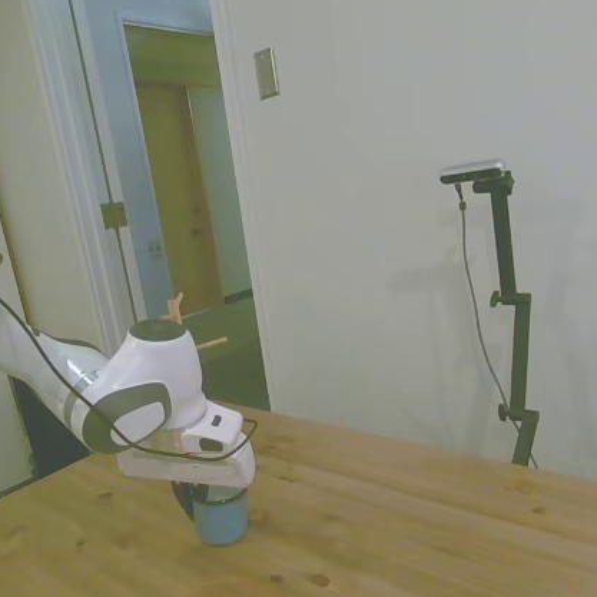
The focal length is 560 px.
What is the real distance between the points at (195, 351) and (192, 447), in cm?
13.2
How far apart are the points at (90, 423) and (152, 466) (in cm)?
19.9
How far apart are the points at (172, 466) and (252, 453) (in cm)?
11.6
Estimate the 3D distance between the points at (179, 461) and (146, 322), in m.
0.214
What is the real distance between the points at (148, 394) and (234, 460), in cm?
16.8
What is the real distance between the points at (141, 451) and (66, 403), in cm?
17.2
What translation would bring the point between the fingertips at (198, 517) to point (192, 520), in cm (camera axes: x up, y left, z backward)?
-0.1, 0.7, 1.2
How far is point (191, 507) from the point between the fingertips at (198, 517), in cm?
3.7
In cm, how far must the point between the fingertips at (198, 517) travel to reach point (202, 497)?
6.4
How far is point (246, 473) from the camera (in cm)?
77.4
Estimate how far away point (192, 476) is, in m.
0.801
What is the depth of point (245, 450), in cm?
77.4
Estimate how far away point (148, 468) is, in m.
0.811
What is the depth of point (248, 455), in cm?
77.9
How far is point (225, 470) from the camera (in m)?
0.783
